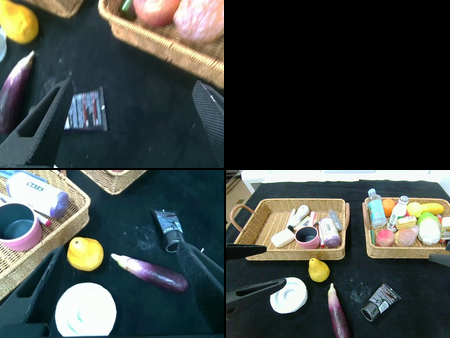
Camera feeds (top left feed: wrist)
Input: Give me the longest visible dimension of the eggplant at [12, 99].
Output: 15.7 cm.
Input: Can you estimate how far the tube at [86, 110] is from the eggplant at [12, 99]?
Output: 15.4 cm.
